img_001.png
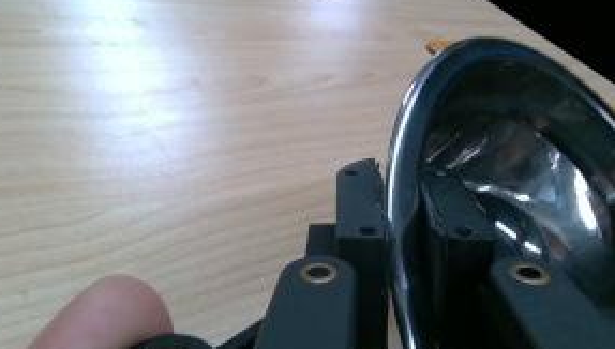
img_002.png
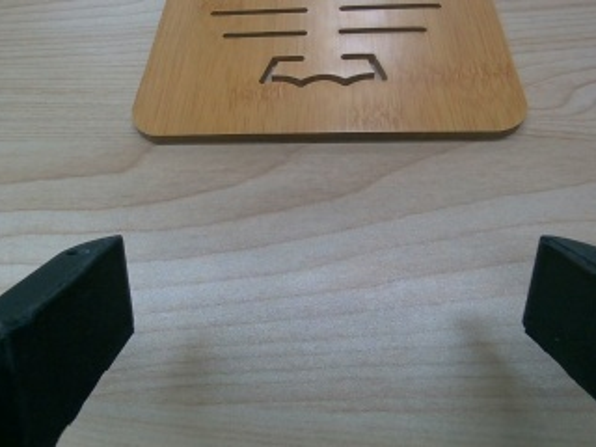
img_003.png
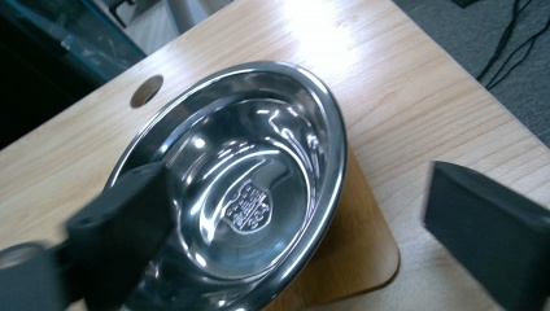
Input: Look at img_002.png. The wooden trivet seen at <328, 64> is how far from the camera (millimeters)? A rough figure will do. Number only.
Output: 153
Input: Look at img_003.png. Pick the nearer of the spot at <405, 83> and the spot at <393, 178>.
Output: spot at <393, 178>
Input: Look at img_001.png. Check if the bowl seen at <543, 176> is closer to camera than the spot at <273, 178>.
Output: yep
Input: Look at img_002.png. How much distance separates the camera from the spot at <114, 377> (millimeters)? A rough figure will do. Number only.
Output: 106
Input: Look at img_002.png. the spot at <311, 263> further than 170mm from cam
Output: nope
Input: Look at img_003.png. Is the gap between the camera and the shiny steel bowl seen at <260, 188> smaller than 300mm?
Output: yep
